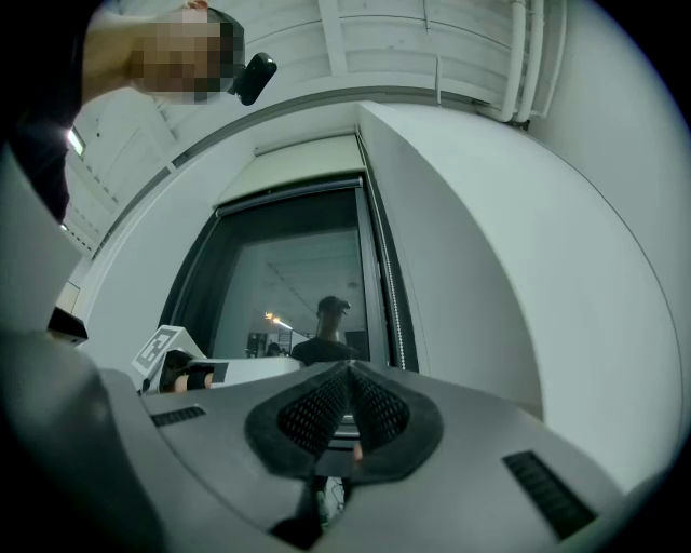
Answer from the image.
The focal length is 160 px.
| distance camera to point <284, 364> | 122 millimetres. |
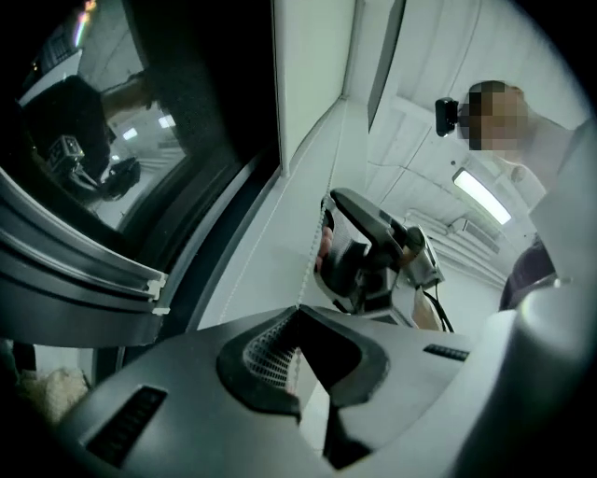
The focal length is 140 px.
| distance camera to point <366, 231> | 150 millimetres. |
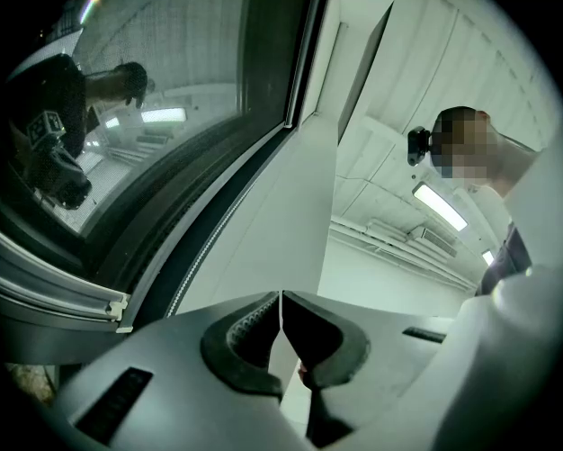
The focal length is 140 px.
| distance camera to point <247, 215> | 320 millimetres. |
